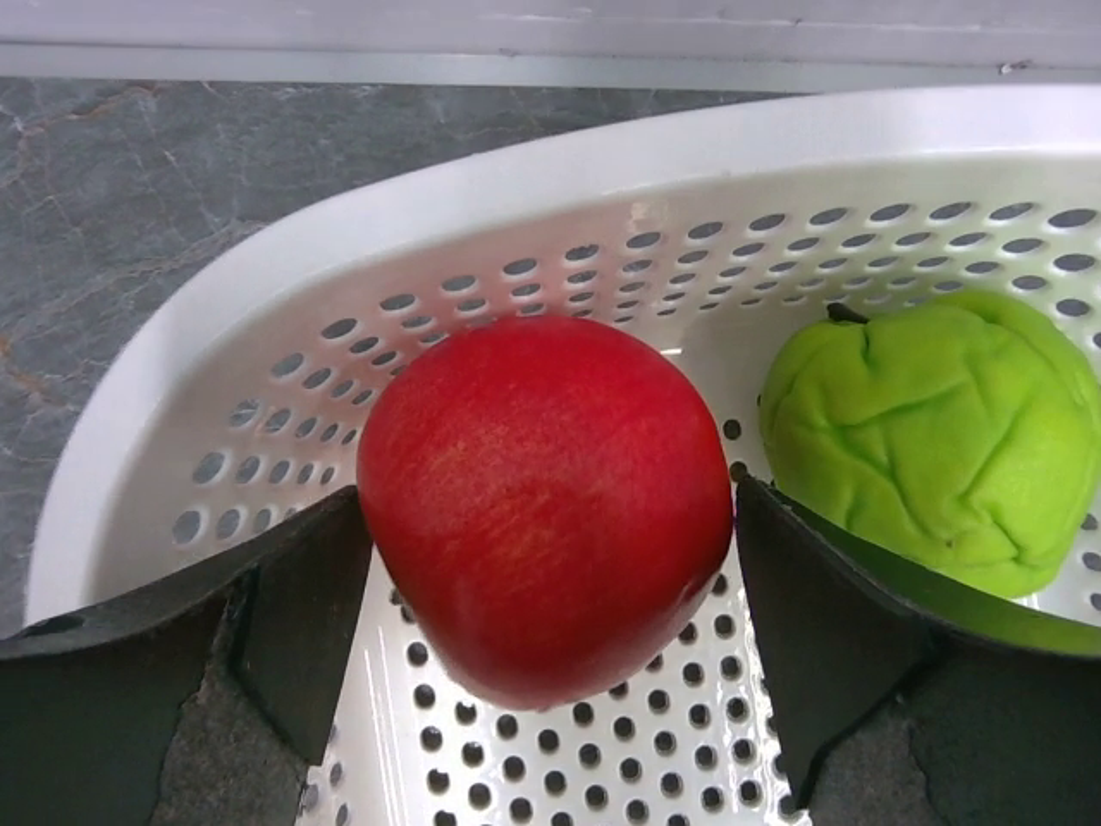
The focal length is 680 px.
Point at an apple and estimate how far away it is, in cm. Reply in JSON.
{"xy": [534, 431], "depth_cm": 11.4}
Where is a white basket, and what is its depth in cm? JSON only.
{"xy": [224, 345], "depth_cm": 10.4}
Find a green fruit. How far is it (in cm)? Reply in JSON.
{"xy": [938, 431], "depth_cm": 12.4}
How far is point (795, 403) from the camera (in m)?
0.142
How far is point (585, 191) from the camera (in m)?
0.103
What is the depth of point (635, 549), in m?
0.113
